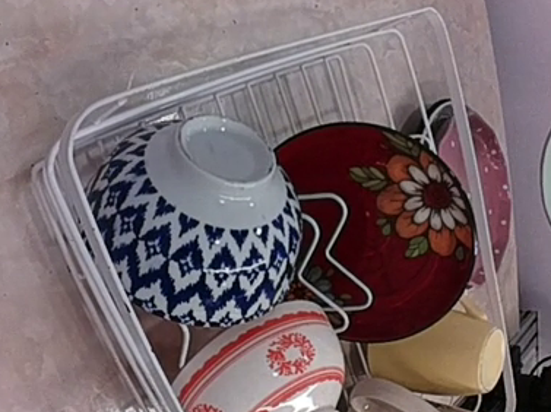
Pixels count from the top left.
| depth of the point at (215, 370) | 24.1 centimetres. |
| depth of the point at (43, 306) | 26.7 centimetres. |
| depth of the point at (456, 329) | 39.5 centimetres. |
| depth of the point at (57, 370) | 27.1 centimetres. |
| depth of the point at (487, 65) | 70.6 centimetres. |
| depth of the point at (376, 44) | 49.8 centimetres. |
